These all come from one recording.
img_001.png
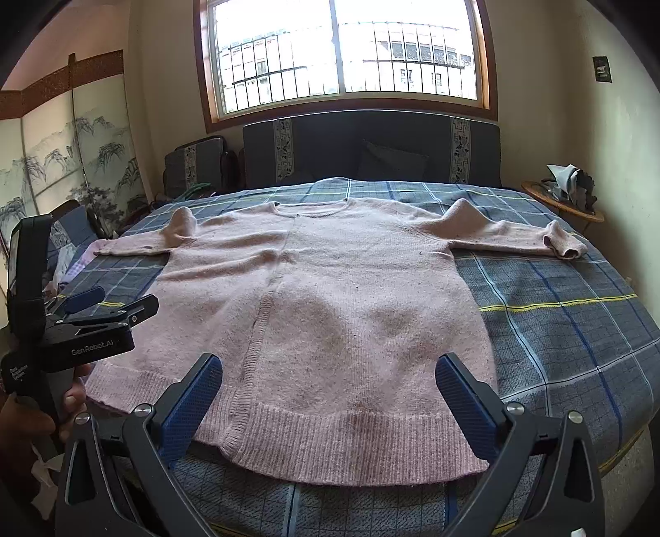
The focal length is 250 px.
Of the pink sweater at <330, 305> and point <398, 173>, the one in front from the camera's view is the pink sweater at <330, 305>.
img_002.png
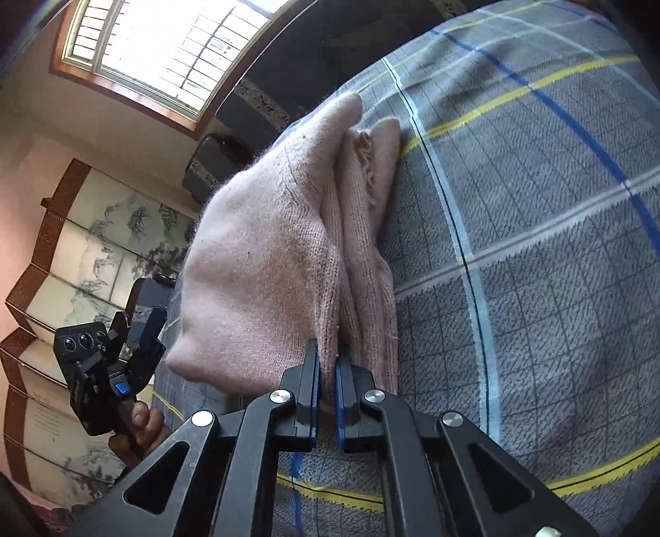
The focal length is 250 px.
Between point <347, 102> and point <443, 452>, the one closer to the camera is point <443, 452>.
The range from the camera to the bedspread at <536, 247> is 8.4 centimetres.
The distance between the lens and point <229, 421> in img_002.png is 6.7 centimetres.
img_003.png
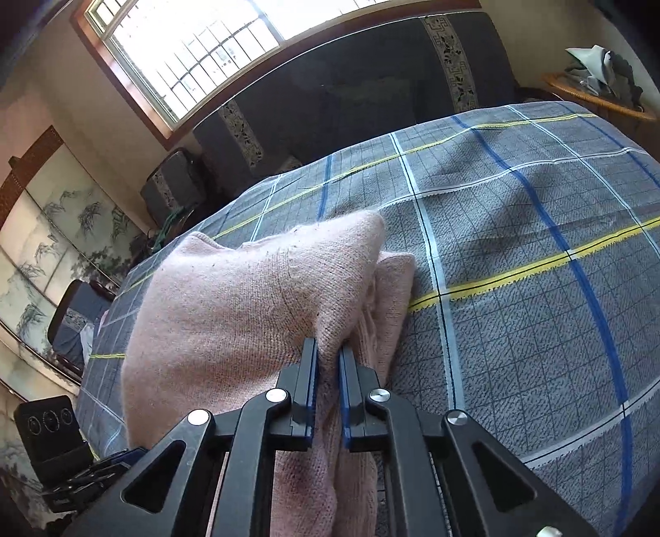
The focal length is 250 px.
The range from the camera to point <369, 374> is 9.0 centimetres.
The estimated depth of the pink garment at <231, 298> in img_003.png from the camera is 14.7 centimetres.
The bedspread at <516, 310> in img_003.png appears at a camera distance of 11.9 centimetres.
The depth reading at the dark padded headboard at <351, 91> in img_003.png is 77.3 centimetres.
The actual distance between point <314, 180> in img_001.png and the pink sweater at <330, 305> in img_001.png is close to 131.2 centimetres.
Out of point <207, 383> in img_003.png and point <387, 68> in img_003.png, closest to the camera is point <207, 383> in img_003.png.
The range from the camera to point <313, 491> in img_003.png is 7.5 centimetres.
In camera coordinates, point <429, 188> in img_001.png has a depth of 60.7 centimetres.
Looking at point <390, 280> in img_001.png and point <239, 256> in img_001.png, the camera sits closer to point <390, 280> in img_001.png.
